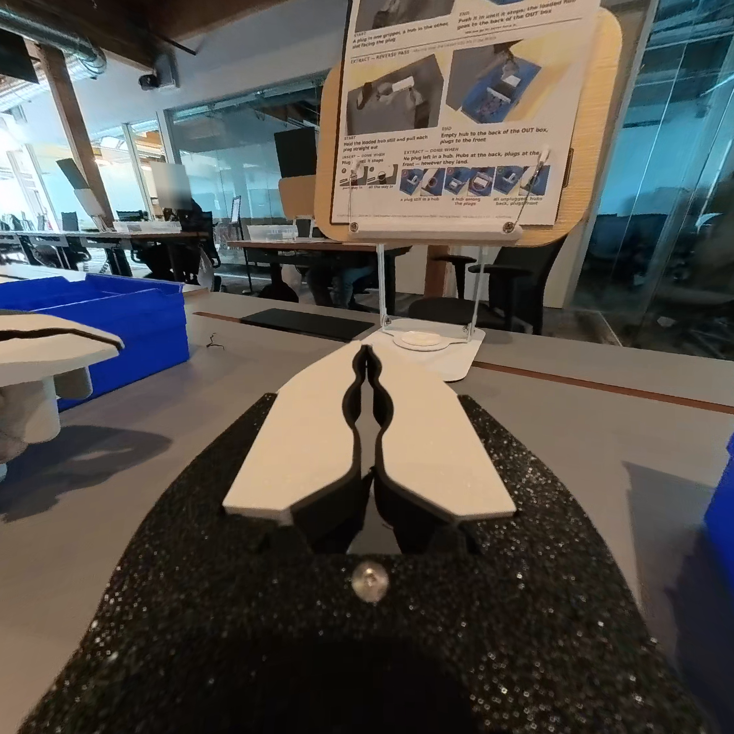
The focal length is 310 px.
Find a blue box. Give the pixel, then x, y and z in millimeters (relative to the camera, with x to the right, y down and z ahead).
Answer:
[119,317], at (-265, -53, 329)

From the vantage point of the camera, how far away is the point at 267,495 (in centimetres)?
6.6

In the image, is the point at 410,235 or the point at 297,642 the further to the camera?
the point at 410,235

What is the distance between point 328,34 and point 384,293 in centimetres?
450.9

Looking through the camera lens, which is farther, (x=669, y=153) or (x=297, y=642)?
(x=669, y=153)

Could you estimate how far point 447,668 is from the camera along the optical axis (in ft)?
0.135

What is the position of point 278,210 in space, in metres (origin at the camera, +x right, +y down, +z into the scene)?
(-1.312, -2.327, 4.567)

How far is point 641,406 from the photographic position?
319 millimetres

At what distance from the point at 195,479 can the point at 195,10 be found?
6.105m

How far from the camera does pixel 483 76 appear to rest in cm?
35.2

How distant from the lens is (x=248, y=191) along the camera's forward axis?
466.3 cm

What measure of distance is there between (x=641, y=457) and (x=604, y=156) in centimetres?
368.8

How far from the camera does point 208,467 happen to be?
7.2 cm

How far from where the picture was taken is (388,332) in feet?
1.663

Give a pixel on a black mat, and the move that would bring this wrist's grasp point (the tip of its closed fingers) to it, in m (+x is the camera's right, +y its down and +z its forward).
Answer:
(309, 323), offset (-0.106, -0.070, 0.427)

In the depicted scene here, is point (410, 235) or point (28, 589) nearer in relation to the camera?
point (28, 589)

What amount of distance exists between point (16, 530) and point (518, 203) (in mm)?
512

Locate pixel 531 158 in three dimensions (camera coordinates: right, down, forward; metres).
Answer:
(0.186, -0.234, 0.346)

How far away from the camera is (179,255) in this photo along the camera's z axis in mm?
3148
